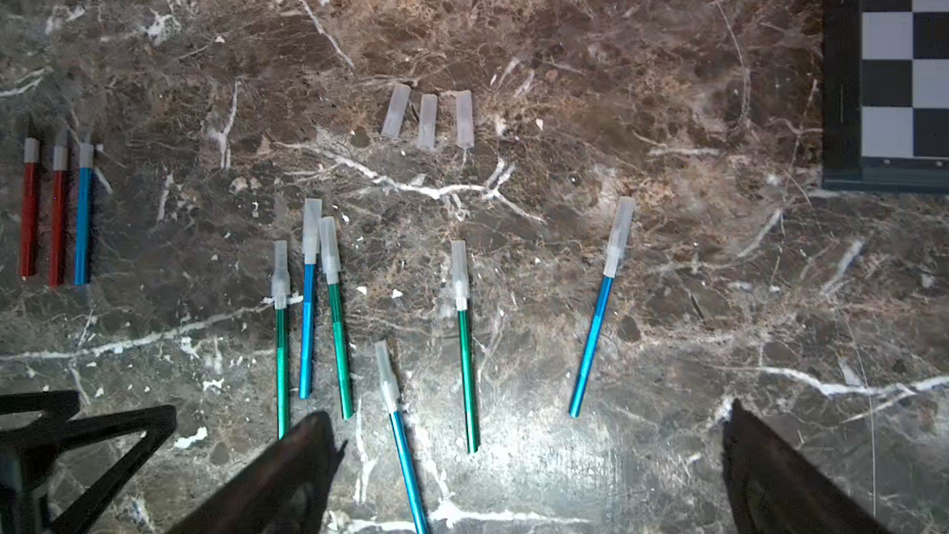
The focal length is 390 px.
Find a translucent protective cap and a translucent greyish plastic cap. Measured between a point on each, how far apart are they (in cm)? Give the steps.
Translucent protective cap: at (624, 213), depth ~ 27.1 cm
Translucent greyish plastic cap: at (394, 115), depth ~ 30.0 cm
Difference in the image plane ~ 18.5 cm
Depth difference = 30.0 - 27.1 = 2.9 cm
Total distance = sqrt(difference in the image plane**2 + depth difference**2) = sqrt(18.5**2 + 2.9**2) = 18.7 cm
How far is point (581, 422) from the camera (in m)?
0.274
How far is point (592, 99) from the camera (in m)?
0.291
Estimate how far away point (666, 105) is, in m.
0.284
